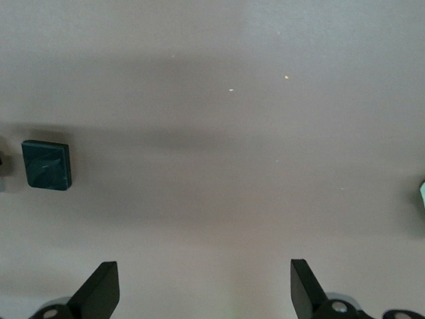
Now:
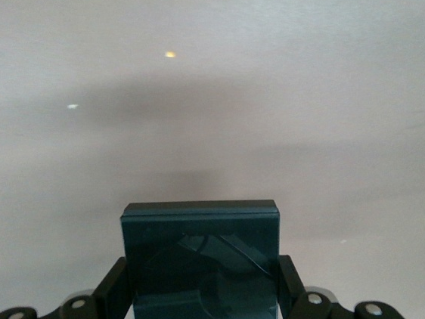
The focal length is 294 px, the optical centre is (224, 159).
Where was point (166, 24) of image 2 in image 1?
[291, 62]
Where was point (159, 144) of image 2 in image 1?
[268, 117]
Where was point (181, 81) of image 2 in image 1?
[289, 89]
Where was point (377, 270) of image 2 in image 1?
[357, 209]
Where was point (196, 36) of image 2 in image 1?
[302, 71]
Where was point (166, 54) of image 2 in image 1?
[286, 75]
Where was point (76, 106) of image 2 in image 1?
[234, 89]
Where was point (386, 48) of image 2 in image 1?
[389, 96]
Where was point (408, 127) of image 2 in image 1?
[390, 136]
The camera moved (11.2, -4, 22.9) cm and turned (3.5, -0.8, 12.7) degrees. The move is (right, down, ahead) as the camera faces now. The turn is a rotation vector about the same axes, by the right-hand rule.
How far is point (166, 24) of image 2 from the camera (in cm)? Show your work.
Match in image 1: (291, 62)
Lens distortion: small
Without the rotation = (291, 62) rotated by (-3.5, 0.8, -12.7) degrees = (273, 69)
Parallax in x = 273 - 166 = 107 px
Pixels from centre = 273 - 224 = 49 px
Depth = (focal length × move right - pixels from centre × move ahead) / parallax = (294 × 11.2 - 49 × 22.9) / 107 = (3292.8 - 1122.1) / 107 = 2170.7 / 107 = 20.3 cm
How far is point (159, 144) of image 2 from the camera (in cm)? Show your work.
Match in image 1: (268, 117)
Lens distortion: small
Without the rotation = (268, 117) rotated by (-3.5, 0.8, -12.7) degrees = (264, 126)
Parallax in x = 264 - 159 = 105 px
Pixels from centre = 264 - 224 = 40 px
Depth = (focal length × move right - pixels from centre × move ahead) / parallax = (294 × 11.2 - 40 × 22.9) / 105 = (3292.8 - 916) / 105 = 2376.8 / 105 = 22.6 cm
